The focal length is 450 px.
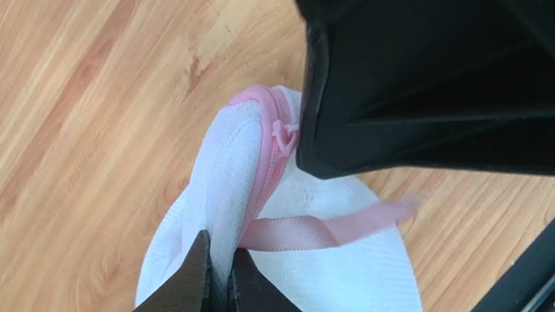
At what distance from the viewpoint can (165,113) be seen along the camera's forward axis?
10.69 inches

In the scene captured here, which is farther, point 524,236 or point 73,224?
point 73,224

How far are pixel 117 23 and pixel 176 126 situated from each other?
0.077 meters

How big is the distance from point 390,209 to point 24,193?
0.232 meters

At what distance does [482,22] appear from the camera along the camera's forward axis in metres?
0.073

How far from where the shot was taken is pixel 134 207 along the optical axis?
271mm

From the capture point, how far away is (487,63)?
0.082m

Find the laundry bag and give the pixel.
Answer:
(357,275)

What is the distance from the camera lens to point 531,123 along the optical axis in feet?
0.311

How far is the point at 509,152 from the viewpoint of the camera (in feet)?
0.320

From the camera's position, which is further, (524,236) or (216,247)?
(524,236)

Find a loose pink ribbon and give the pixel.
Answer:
[314, 229]

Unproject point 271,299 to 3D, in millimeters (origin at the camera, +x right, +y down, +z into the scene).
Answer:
(-1, 29, 88)

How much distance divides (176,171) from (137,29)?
0.092m

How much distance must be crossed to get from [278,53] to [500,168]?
18.3cm

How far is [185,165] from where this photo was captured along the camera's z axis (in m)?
0.268

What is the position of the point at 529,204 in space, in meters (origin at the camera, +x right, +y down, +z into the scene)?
(0.128, 0.026, 0.245)

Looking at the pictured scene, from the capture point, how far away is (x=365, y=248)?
217mm

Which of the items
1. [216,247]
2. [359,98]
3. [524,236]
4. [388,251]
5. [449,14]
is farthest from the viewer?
[524,236]
